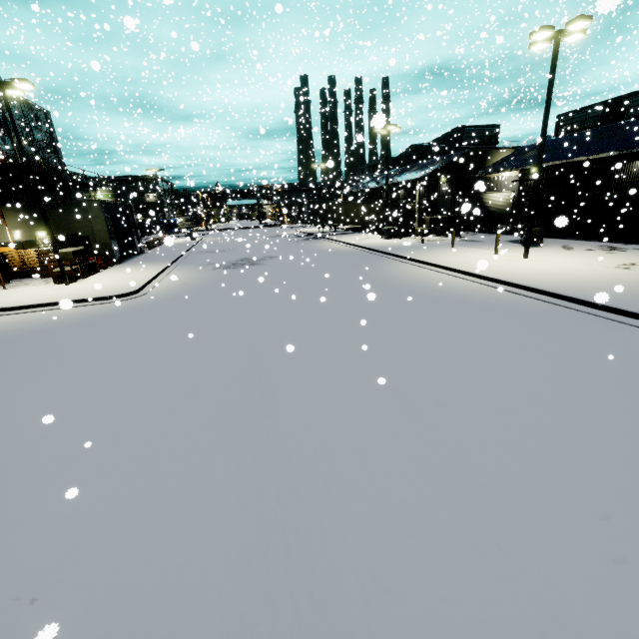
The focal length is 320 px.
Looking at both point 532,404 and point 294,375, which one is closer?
point 532,404

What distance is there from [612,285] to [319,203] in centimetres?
3082

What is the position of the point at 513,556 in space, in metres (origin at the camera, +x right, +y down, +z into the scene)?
(1.98, 2.41, 3.25)

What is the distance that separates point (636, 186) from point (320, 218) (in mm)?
27731

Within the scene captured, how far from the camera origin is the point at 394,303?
11859 millimetres

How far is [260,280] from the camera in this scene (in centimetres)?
807

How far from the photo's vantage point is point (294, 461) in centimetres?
466

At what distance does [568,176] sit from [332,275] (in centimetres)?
2705

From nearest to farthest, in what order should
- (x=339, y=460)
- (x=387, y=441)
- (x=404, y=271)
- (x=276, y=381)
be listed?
(x=339, y=460)
(x=387, y=441)
(x=276, y=381)
(x=404, y=271)

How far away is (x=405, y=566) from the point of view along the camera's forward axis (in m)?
3.22

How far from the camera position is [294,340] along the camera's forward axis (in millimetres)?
9016

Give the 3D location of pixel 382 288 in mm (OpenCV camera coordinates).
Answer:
(2801, -1390, 14117)

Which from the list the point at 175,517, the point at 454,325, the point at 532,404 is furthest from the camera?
the point at 454,325

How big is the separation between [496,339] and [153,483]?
8.06 m

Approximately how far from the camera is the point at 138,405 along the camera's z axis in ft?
20.9

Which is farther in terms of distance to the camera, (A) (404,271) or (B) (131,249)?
(B) (131,249)

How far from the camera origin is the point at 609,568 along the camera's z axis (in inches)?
122

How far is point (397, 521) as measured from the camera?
368 centimetres

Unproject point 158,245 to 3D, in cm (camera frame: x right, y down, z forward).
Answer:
(-2041, -941, 4044)

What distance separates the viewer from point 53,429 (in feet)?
19.0

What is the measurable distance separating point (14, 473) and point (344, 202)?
125ft

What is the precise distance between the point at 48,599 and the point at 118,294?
14.3m

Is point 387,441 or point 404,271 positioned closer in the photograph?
point 387,441
